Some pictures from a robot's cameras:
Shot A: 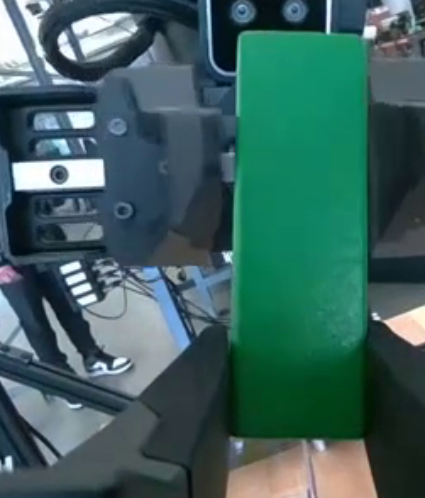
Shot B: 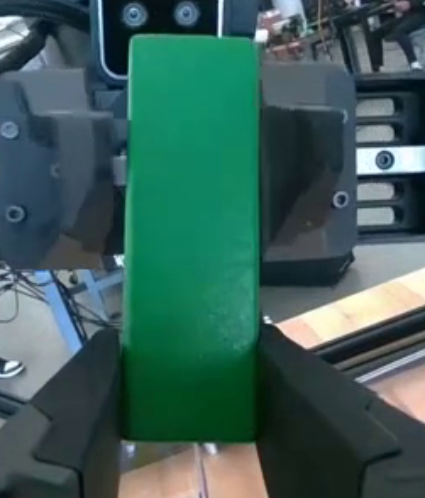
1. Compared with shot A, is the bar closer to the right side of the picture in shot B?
No.
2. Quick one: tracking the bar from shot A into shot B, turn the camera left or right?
Left.
